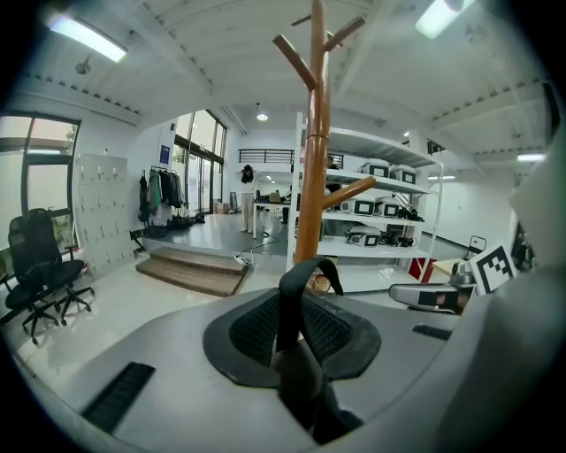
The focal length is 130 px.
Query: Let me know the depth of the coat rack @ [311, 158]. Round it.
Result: Approx. 0.16 meters.
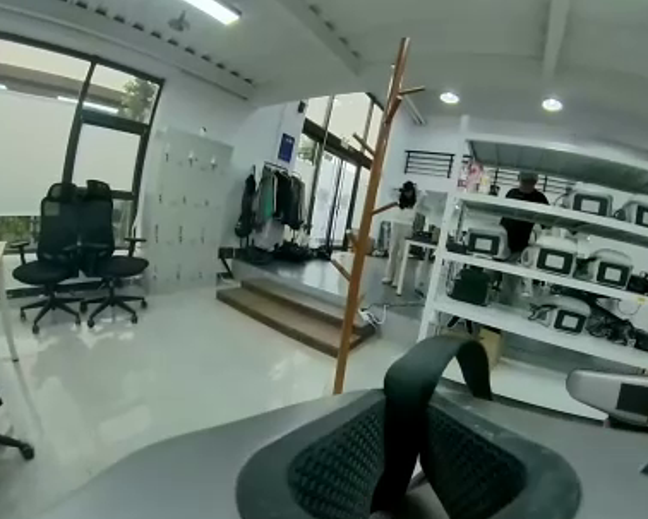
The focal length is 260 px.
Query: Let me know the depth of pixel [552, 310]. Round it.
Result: Approx. 1.26 meters.
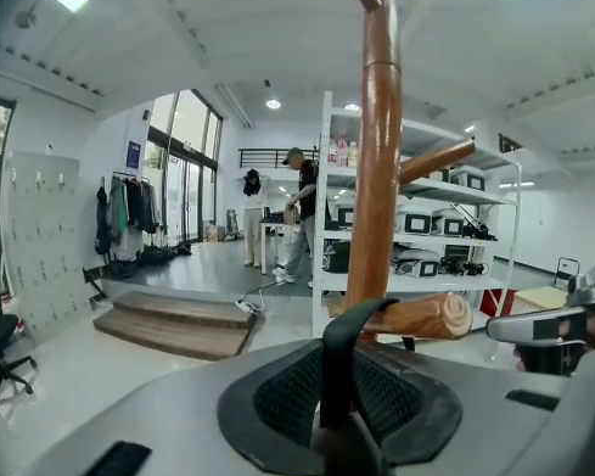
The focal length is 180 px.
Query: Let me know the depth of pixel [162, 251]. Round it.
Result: Approx. 3.22 meters.
